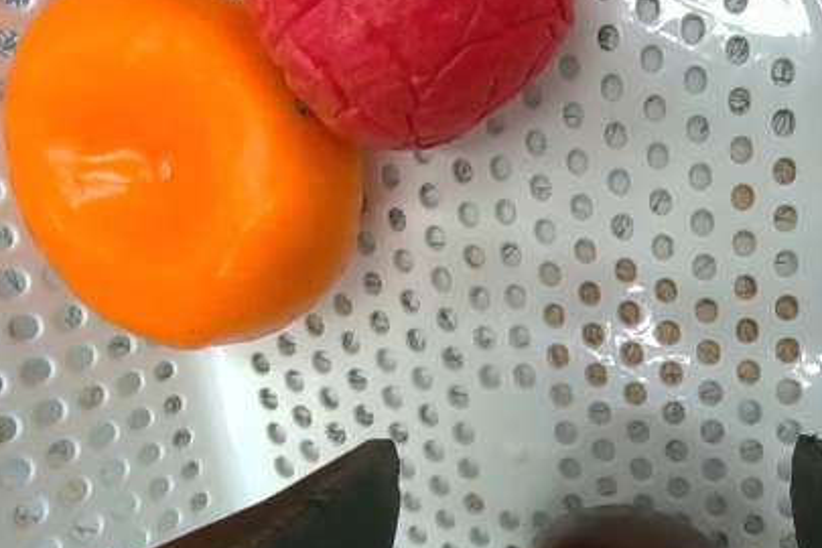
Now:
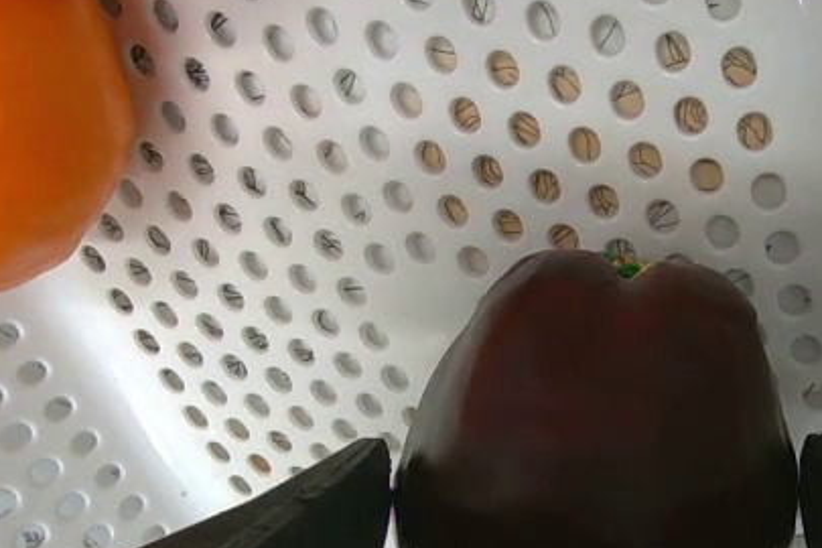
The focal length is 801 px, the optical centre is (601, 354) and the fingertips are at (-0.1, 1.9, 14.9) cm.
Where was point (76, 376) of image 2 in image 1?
[201, 415]
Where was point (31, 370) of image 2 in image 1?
[173, 403]
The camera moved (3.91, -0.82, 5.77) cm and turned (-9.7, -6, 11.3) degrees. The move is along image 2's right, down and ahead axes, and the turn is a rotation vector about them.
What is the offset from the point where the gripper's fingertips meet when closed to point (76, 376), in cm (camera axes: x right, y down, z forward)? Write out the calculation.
In image 1: (201, 415)
Lens distortion: small
With the camera's turn undone = (201, 415) rotated by (9.7, 6, -11.3) degrees = (308, 346)
Parallax in x = 308 - 76 = 232 px
Pixels from centre = 308 - 601 = -293 px
Depth = (focal length × move right - pixels from centre × move ahead) / parallax = (801 × 3.91 - (-293) × 5.77) / 232 = (3131.91 - (-1690.61)) / 232 = 4822.52 / 232 = 20.8 cm
Right of the camera ≈ -13.8 cm
Down from the camera ≈ 0.6 cm
Offset = (right, down, depth) - fingertips = (-13.8, 0.6, 20.8) - (-0.1, 1.9, 14.9) = (-13.7, -1.3, 5.9) cm
Is that point where the fingertips would close? no
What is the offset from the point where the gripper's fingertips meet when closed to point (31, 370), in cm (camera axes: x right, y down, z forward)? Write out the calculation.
In image 1: (173, 403)
Lens distortion: small
With the camera's turn undone = (173, 403) rotated by (9.7, 6, -11.3) degrees = (280, 340)
Parallax in x = 280 - 31 = 249 px
Pixels from centre = 280 - 601 = -321 px
Depth = (focal length × move right - pixels from centre × move ahead) / parallax = (801 × 3.91 - (-321) × 5.77) / 249 = (3131.91 - (-1852.17)) / 249 = 4984.08 / 249 = 20.0 cm
Right of the camera ≈ -14.5 cm
Down from the camera ≈ 0.4 cm
Offset = (right, down, depth) - fingertips = (-14.5, 0.4, 20.0) - (-0.1, 1.9, 14.9) = (-14.4, -1.5, 5.1) cm
Is that point where the fingertips would close? no
